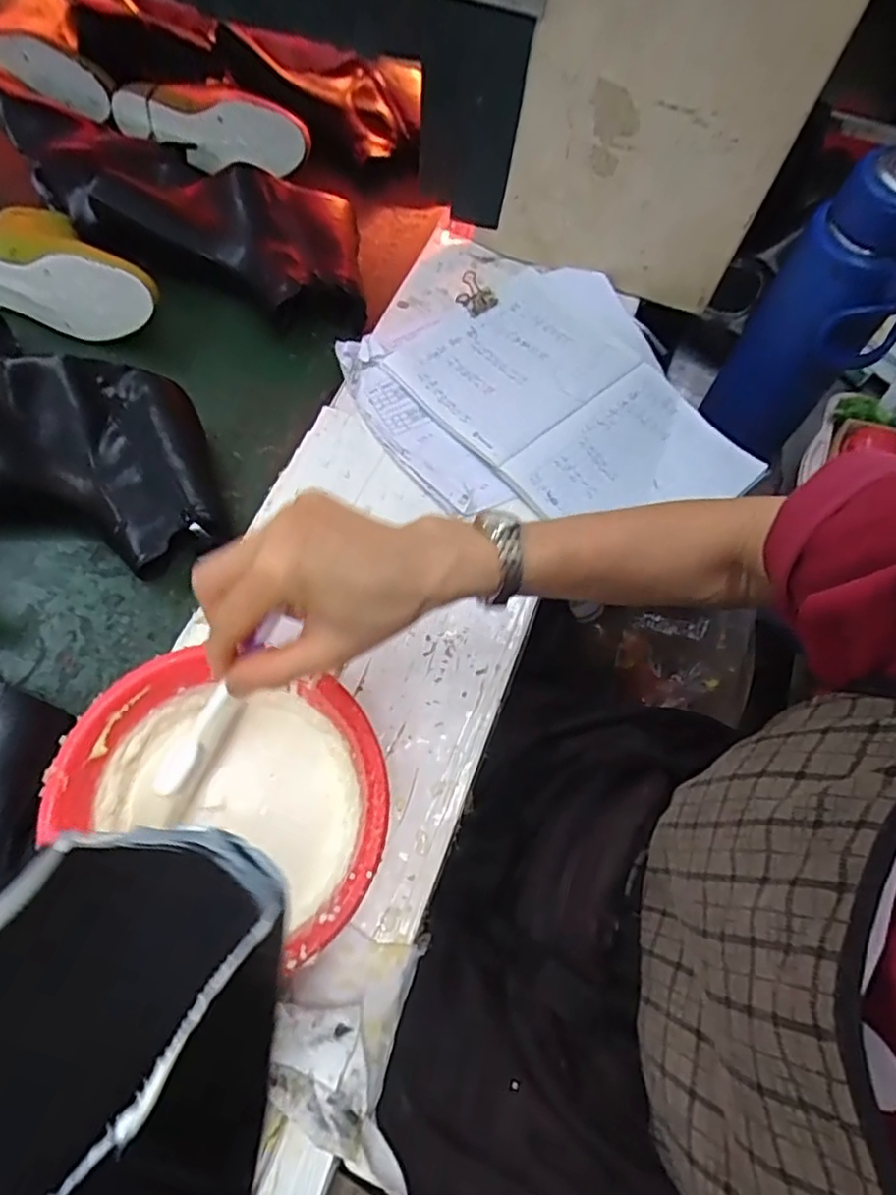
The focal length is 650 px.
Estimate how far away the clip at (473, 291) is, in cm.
63.3
